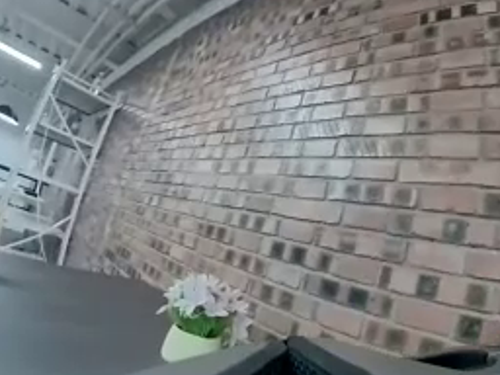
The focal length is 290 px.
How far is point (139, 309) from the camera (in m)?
0.810
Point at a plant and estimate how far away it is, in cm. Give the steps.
Position in the image: (208, 309)
Endpoints: (198, 337), (218, 277)
Size in pixels = √((218 - 198)² + (337 - 277)²) = 63 px
True size ≈ 13.5 cm
Distance = focal length × true size / size in pixels = 290 × 13.5 / 63 = 62.1 cm
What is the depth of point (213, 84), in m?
1.398
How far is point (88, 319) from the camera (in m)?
0.606
